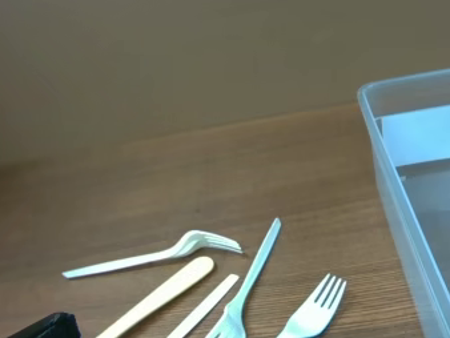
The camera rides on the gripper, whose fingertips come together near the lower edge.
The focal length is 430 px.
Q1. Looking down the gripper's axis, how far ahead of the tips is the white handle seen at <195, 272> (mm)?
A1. Approximately 222 millimeters.

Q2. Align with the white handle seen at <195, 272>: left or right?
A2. Left.

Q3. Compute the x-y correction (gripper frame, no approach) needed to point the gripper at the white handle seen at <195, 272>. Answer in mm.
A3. 78 millimeters to the left and 155 millimeters down.

